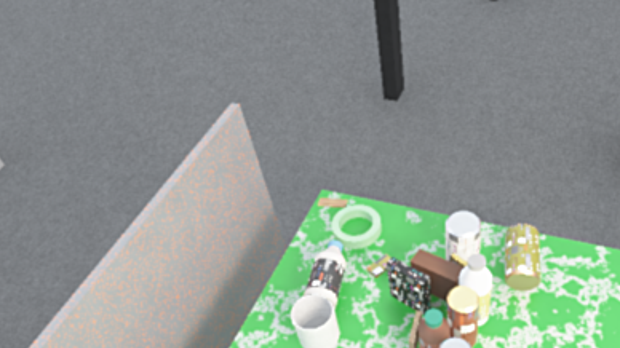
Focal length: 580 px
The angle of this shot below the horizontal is 42°.
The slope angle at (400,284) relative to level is 90°.
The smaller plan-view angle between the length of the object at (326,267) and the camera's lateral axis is 75°.
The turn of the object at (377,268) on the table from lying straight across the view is 36°.
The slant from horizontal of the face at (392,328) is 0°.
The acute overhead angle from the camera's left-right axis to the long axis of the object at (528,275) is 77°.
